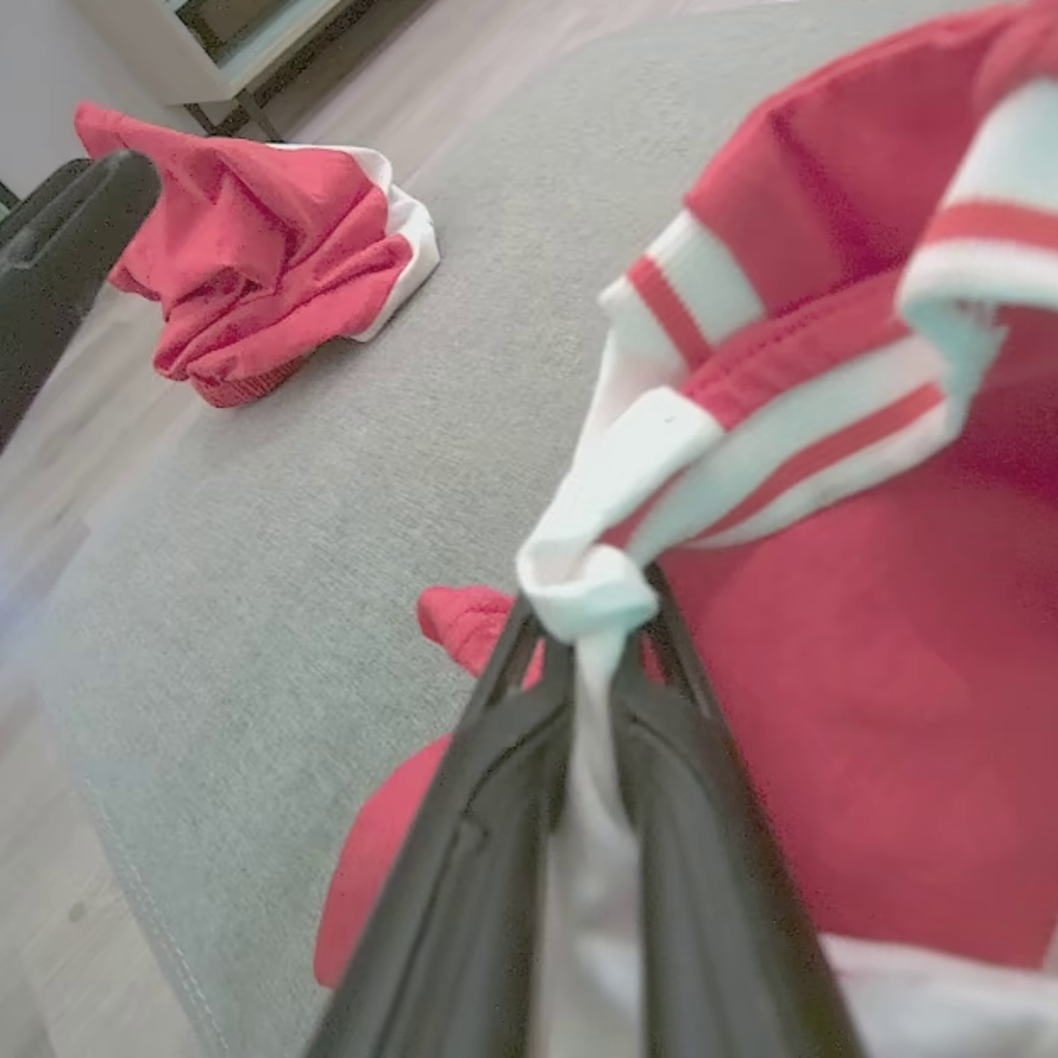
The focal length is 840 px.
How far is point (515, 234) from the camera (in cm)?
36.8
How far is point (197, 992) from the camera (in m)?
0.241
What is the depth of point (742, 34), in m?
0.405
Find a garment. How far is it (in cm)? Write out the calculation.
Position in the image: (285, 247)
Endpoints: (221, 404), (264, 144)
Apparent size = sqrt((264 - 221)**2 + (404 - 144)**2) = 264 px
Real size ~ 11.8 cm
Distance from the camera = focal length * real size / apparent size = 840 * 11.8 / 264 = 37.5 cm
